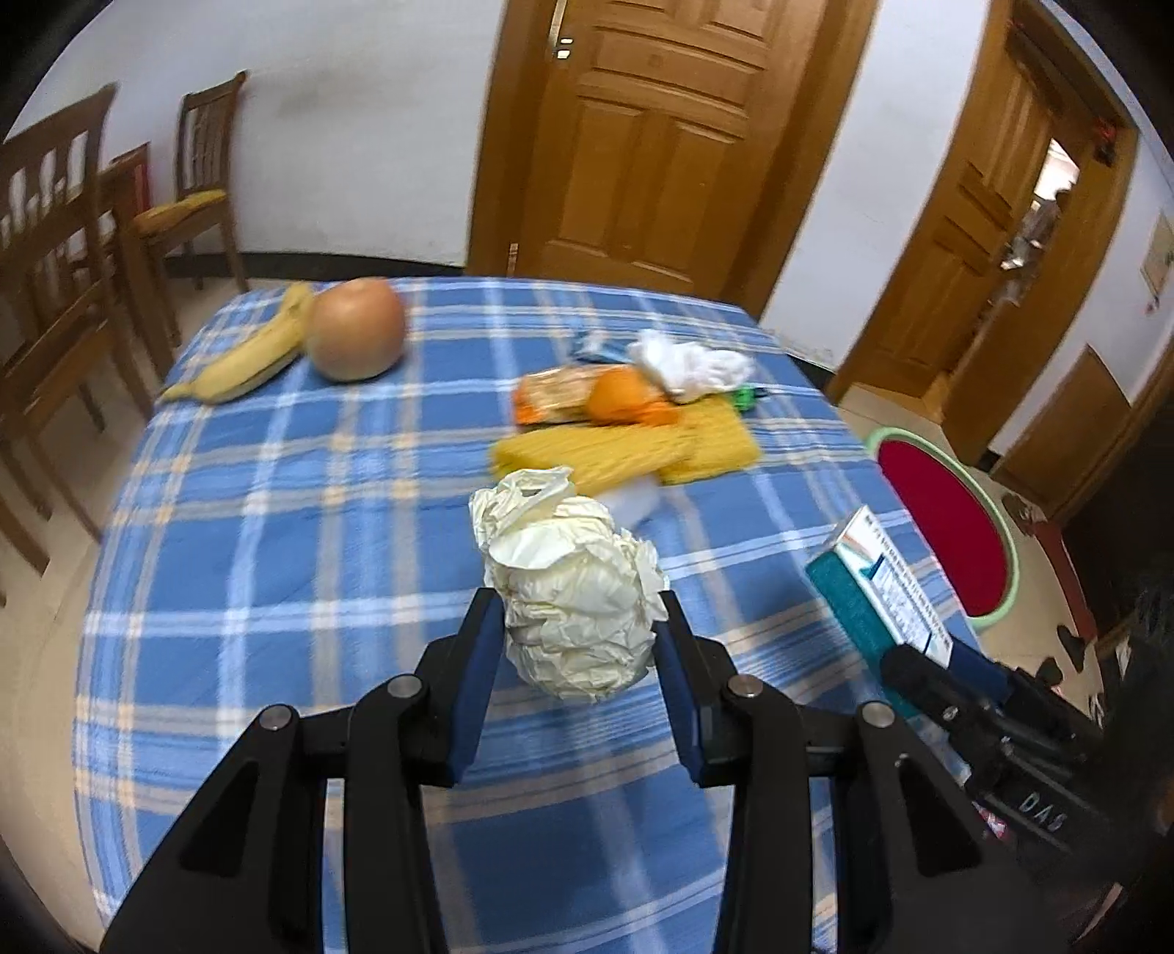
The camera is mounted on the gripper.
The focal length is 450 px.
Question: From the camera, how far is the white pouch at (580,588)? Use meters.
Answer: 0.105 meters.

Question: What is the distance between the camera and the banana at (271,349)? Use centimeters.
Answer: 23.4 centimeters.

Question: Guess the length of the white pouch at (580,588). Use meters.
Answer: 0.065 meters.

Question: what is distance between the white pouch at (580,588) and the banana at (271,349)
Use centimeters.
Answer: 26.5 centimeters.

